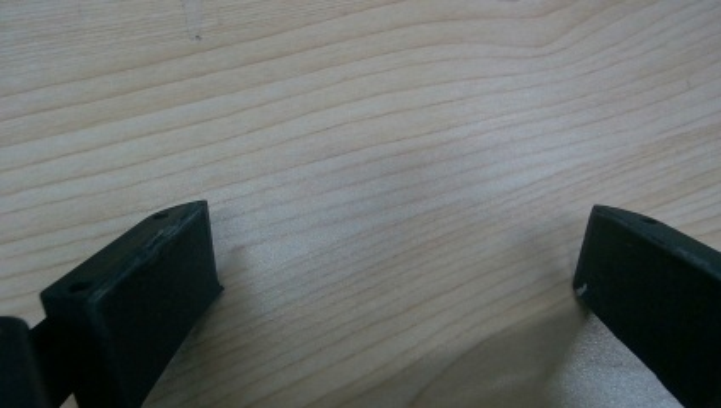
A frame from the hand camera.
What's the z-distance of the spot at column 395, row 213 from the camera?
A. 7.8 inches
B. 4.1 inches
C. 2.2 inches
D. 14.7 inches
B

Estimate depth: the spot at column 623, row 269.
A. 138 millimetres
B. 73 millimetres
B

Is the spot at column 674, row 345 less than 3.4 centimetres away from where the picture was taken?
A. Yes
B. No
B

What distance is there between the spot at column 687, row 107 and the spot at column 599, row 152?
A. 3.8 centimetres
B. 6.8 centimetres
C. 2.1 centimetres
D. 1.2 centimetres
A

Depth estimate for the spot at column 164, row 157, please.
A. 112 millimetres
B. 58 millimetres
A

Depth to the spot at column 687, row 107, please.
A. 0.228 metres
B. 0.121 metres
B

